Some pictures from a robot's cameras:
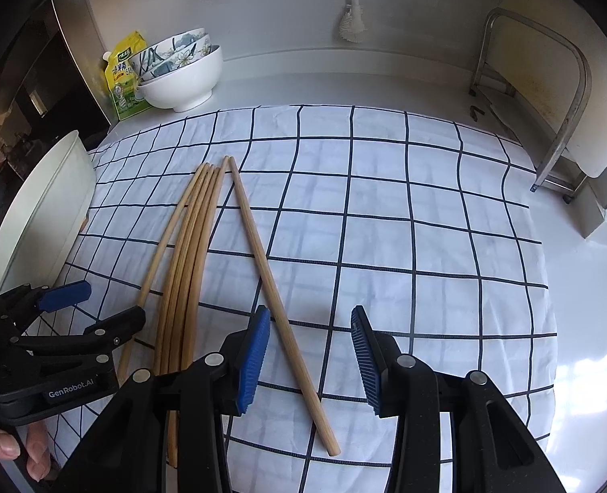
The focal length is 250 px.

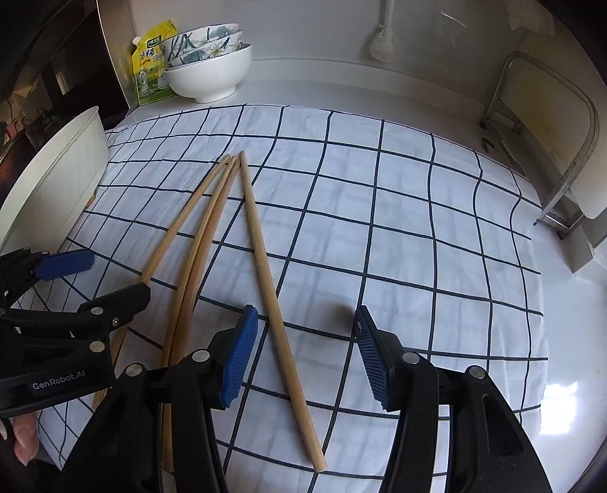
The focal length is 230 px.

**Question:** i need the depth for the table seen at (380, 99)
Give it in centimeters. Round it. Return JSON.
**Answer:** {"result_cm": 27}

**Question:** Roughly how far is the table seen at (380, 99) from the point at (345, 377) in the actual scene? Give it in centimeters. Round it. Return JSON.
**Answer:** {"result_cm": 35}

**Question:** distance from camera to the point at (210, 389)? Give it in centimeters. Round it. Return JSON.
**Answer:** {"result_cm": 6}

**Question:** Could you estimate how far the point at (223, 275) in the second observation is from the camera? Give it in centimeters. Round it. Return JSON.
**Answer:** {"result_cm": 14}

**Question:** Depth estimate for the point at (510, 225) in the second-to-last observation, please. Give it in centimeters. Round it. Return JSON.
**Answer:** {"result_cm": 15}

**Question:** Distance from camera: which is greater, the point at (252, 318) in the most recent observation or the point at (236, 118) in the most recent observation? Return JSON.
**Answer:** {"result": "point at (236, 118) in the most recent observation"}

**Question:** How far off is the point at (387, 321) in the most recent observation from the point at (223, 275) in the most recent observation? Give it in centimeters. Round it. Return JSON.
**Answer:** {"result_cm": 10}

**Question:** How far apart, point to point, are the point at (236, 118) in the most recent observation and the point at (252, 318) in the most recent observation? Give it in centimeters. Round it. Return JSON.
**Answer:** {"result_cm": 20}

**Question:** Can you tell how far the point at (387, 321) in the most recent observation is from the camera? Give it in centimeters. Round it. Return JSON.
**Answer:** {"result_cm": 12}

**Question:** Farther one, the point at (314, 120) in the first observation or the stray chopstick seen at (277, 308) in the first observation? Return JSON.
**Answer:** {"result": "point at (314, 120) in the first observation"}

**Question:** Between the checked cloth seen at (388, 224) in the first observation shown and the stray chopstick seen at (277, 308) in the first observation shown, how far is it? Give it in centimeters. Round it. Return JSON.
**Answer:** {"result_cm": 9}

